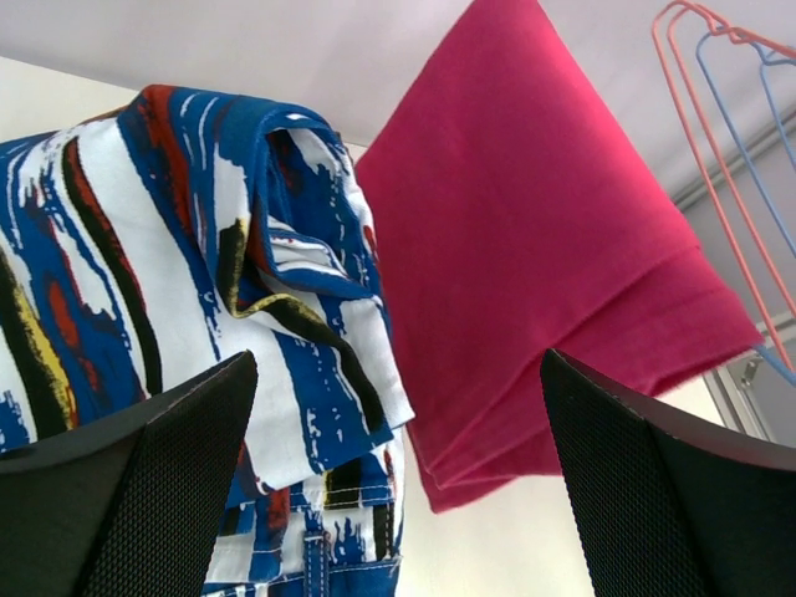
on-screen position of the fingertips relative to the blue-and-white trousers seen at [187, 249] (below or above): below
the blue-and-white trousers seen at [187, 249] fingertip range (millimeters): 157
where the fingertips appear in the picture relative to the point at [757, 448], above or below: above
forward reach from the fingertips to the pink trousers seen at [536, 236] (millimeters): 123
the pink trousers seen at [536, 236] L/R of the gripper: right
